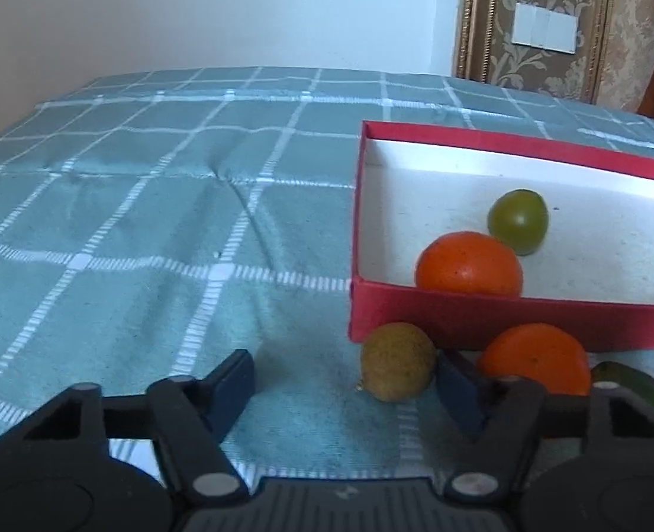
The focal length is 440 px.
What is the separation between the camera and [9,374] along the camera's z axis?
0.507ft

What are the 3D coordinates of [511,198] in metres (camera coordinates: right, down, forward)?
(0.100, -0.036, 0.223)

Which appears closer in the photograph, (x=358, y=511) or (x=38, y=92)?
(x=358, y=511)

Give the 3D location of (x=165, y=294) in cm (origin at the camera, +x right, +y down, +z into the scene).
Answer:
(-7.9, 1.4, 20.5)

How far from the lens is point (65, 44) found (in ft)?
2.240

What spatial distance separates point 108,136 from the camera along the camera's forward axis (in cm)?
37.6

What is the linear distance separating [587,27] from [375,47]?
0.501 metres

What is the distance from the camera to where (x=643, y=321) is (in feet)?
0.518

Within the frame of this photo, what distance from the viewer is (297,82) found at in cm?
54.1

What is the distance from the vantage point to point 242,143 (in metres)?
0.360

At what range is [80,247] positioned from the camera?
0.234 meters

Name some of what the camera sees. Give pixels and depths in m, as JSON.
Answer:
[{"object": "red box", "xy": [583, 326], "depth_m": 0.163}, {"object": "checked cloth", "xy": [122, 231], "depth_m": 0.248}, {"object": "brown round fruit", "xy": [397, 362], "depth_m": 0.145}]

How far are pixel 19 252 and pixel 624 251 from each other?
1.278ft

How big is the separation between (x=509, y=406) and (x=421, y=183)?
235 millimetres

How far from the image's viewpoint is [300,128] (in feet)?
1.295

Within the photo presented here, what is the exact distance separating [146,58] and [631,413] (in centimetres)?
90.4

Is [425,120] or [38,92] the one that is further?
[38,92]
